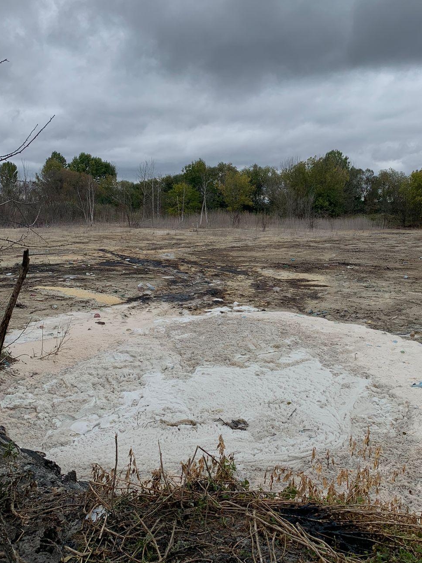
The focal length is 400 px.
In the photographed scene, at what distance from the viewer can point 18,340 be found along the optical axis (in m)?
5.02

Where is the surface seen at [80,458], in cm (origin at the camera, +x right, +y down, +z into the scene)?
(-94, 128, 297)

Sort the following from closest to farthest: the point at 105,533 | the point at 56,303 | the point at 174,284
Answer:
the point at 105,533, the point at 56,303, the point at 174,284

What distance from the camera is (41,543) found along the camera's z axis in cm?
163

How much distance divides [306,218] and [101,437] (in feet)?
90.1

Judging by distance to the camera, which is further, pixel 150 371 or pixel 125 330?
pixel 125 330

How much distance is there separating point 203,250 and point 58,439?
1258 cm

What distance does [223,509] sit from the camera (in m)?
1.81

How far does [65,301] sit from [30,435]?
392cm

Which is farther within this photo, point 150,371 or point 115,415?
point 150,371

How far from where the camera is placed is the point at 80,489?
2.19 m

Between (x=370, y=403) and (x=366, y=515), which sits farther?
(x=370, y=403)

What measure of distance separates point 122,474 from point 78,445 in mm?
607

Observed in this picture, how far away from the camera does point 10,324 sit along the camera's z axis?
18.3 feet

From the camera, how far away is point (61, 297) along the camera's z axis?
7.20m

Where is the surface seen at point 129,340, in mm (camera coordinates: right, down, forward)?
(-1020, 743, 5168)

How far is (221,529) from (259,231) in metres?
24.8

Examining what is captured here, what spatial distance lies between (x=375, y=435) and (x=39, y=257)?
11482 mm

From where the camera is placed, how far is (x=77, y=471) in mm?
2804

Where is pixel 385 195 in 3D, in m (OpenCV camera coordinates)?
(17.54, -8.70, 39.65)

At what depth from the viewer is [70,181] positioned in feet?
129

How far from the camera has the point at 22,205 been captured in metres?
2.59

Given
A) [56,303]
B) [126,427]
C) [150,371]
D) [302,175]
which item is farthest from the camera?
[302,175]
